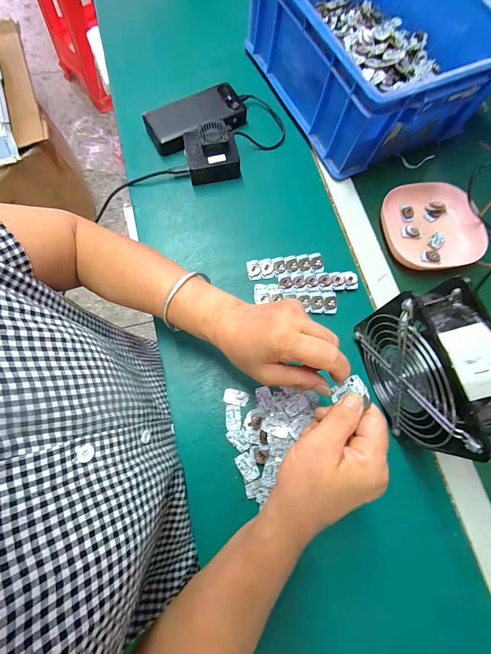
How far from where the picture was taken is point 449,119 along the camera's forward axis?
1.541 feet

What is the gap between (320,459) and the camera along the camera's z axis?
20.9 cm

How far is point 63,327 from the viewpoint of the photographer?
23.6cm

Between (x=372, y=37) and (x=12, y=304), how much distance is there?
0.63m

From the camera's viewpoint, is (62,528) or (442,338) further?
(442,338)

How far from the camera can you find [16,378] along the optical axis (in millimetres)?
189

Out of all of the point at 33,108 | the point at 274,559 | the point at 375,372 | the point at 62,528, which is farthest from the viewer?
the point at 33,108

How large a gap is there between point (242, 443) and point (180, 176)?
0.40 m

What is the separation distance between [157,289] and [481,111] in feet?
2.17

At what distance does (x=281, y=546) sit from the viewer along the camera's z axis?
21.1 cm

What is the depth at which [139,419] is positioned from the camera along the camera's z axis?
28.3cm

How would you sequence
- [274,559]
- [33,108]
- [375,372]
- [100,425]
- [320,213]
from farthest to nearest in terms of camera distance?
[33,108] → [320,213] → [375,372] → [100,425] → [274,559]

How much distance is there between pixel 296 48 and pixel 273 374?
517 millimetres

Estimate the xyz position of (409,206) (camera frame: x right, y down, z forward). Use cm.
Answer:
(25.0, -18.6, 46.3)

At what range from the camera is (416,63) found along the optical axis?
0.48 m

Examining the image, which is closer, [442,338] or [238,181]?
[442,338]

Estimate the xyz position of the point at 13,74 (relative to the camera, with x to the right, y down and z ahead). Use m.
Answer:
(-0.778, -0.842, 0.945)

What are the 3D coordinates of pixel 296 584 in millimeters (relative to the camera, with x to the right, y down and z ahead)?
(60, 314, 359)

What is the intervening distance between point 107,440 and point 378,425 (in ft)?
0.71

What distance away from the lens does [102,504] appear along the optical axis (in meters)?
0.21

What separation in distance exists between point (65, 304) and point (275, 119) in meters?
0.45

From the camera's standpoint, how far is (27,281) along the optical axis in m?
0.24

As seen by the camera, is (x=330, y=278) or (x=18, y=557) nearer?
(x=18, y=557)
